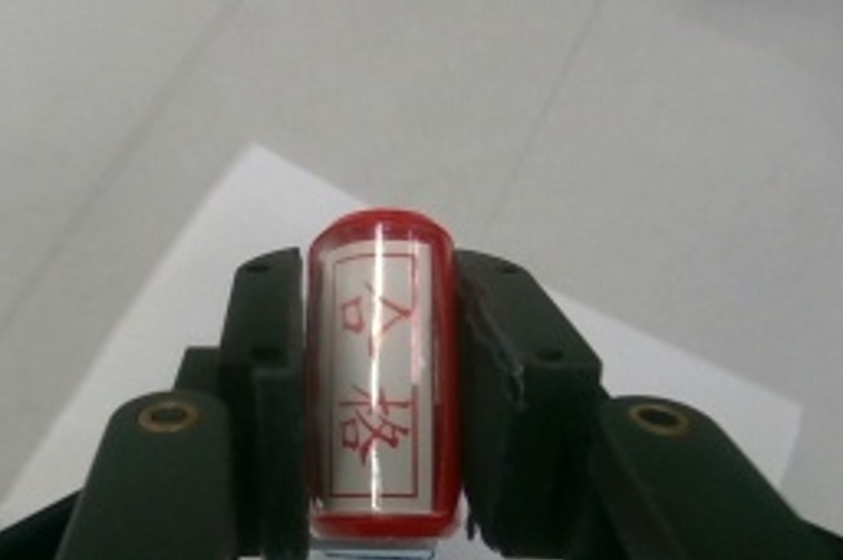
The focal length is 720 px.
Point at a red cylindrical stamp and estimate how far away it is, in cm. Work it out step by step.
Location: (380, 304)
Opposite edges: (376, 211), (386, 537)
Size in pixels = √((386 - 376)² + (537 - 211)²) = 326 px
Actual size ≈ 4.8 cm
Depth = focal length × actual size / size in pixels = 720 × 4.8 / 326 = 10.6 cm
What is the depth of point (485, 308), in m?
0.10
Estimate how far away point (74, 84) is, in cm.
18.9
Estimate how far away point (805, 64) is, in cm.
20.0
